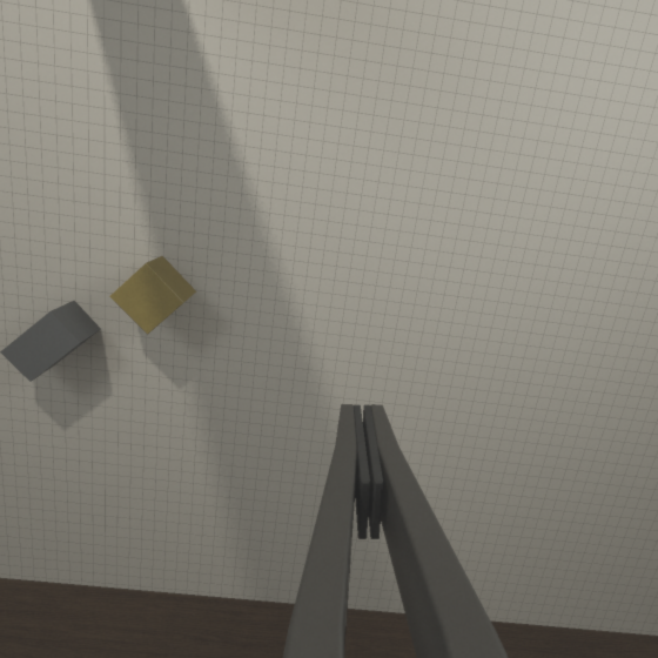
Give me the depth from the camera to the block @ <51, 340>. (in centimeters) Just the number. 42.0
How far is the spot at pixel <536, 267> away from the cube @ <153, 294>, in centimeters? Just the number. 36.0
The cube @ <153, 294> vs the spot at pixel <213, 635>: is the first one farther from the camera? no
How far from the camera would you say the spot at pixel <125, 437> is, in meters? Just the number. 0.498
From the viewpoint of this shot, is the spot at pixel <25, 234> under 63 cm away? yes
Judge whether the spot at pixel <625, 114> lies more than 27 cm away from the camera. yes
